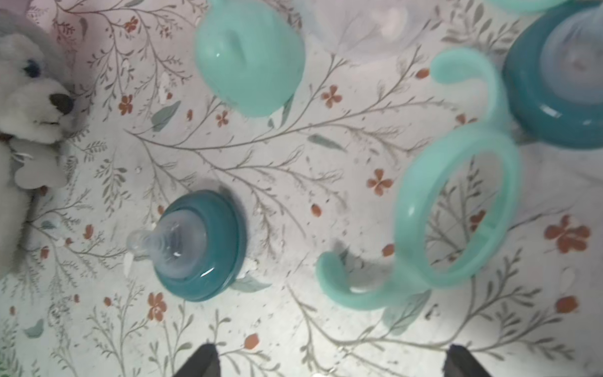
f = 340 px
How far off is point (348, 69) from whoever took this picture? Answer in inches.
approx. 8.3 inches
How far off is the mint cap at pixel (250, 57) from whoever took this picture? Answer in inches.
approx. 7.8 inches
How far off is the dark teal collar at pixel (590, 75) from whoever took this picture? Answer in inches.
approx. 5.1 inches
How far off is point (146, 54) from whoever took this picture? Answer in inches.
approx. 12.0 inches
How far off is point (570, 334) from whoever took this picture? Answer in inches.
approx. 5.5 inches
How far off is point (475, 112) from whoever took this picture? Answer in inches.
approx. 6.8 inches
